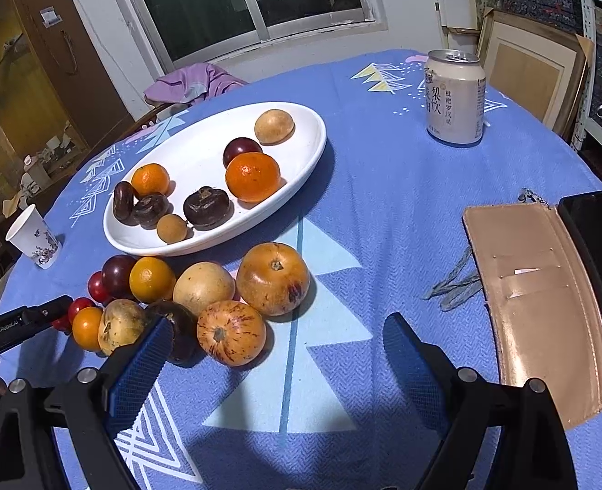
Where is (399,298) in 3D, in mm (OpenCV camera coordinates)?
(60, 32, 162)

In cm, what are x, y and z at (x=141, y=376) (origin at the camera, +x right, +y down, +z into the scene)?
(-5.3, 4.5, 7.7)

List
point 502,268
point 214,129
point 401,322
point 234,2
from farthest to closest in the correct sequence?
point 234,2, point 214,129, point 502,268, point 401,322

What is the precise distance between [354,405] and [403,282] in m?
0.08

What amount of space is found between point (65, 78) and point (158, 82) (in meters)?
0.45

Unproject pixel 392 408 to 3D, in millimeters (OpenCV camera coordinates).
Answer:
(48, 83, 121)

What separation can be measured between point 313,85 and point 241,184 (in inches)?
12.30

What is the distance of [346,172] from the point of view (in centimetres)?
25.4

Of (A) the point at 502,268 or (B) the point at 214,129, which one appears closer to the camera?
(A) the point at 502,268

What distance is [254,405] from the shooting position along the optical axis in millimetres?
141

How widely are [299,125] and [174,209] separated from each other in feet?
0.54

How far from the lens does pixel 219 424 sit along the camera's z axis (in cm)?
13.6

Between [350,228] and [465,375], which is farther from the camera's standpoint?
[350,228]

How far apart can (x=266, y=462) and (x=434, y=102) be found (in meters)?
0.31

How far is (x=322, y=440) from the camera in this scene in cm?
11.9

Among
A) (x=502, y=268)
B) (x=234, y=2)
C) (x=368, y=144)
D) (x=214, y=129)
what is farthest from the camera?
(x=234, y=2)

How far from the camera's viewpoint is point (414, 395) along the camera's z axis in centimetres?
8.0

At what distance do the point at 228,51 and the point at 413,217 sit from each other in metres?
1.43

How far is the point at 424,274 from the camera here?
0.551 feet

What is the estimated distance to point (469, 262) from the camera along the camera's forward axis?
0.16m

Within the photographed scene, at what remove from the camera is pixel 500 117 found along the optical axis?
0.813 feet

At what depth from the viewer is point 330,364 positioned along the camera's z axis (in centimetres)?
14.8

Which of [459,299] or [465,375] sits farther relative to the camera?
[459,299]
